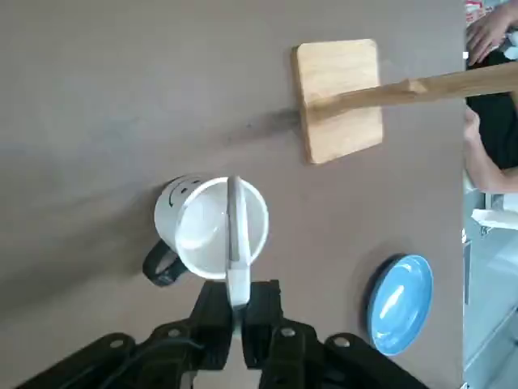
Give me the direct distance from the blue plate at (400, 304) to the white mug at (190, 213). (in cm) 48.5 centimeters
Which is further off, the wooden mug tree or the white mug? The wooden mug tree
